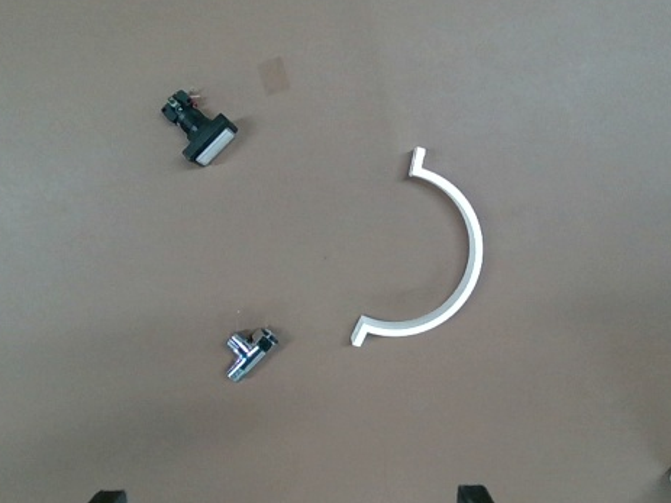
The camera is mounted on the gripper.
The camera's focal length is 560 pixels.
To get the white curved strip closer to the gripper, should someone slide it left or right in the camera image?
left
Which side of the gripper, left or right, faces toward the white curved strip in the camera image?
right
